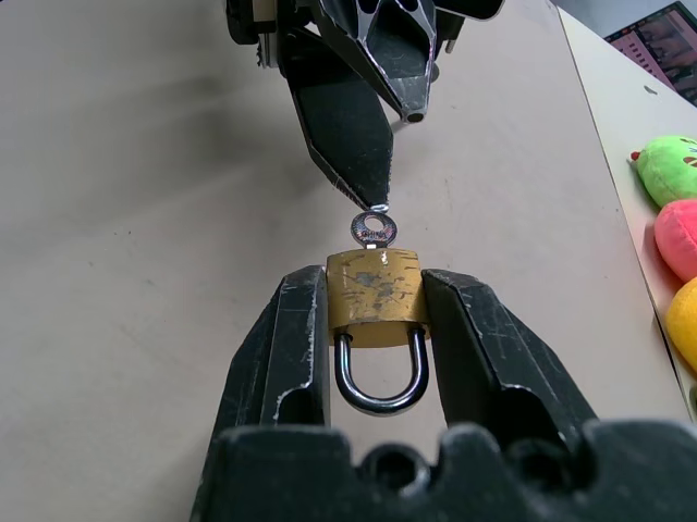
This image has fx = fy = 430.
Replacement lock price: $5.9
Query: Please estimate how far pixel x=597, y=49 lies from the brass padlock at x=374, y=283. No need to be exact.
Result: 63 centimetres
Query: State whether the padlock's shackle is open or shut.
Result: shut
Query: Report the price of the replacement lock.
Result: $5.9
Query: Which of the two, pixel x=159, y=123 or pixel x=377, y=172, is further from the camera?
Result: pixel x=159, y=123
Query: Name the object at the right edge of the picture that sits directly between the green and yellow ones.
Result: pink plush toy
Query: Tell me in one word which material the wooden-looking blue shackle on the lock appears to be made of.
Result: Metal
